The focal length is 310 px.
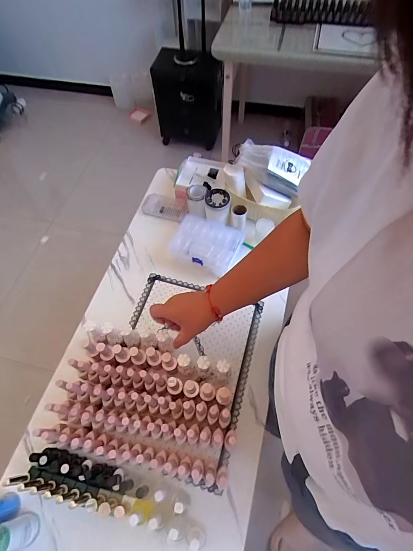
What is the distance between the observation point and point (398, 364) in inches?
8.31

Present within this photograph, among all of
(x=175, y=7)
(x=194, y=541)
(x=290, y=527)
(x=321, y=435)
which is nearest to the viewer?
(x=321, y=435)

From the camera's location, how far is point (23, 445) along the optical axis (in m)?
0.59

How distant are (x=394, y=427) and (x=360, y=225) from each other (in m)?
0.15

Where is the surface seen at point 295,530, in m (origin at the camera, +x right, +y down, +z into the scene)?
(0.306, 0.881, 1.059)

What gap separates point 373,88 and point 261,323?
1.713 feet

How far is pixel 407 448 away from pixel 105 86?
2.70m

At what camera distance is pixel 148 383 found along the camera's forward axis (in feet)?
1.93

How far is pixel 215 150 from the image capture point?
1.97m

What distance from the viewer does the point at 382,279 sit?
220 mm

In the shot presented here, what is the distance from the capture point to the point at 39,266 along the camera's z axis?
1.83 metres

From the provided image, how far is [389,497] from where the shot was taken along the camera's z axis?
0.25 meters

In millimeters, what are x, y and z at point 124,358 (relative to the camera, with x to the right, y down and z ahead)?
(-166, 168, 620)

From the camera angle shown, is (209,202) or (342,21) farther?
(342,21)

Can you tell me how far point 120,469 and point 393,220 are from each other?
1.873 feet

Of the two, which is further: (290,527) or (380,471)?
(290,527)

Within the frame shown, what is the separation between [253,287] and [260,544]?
47.29 inches

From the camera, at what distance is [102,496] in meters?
0.51

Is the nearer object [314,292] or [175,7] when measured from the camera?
[314,292]

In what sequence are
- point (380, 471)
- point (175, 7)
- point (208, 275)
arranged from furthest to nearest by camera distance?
point (175, 7) → point (208, 275) → point (380, 471)

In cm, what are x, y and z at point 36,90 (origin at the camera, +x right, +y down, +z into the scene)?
(-127.3, -138.4, 229.5)

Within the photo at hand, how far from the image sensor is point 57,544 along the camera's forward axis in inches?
20.13

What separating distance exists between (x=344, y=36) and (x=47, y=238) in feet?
5.79
